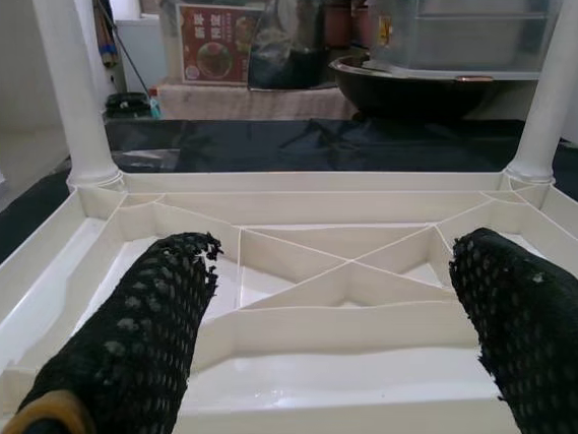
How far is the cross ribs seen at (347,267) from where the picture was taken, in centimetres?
I'd estimate 27.7cm.

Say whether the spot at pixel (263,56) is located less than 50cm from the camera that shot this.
No

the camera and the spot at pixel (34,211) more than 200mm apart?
Yes

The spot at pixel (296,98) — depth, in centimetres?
It's about 107.3cm away.

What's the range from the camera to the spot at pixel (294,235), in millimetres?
Maybe 335mm.

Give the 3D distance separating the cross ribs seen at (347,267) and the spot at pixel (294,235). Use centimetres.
Roughly 7.0cm.

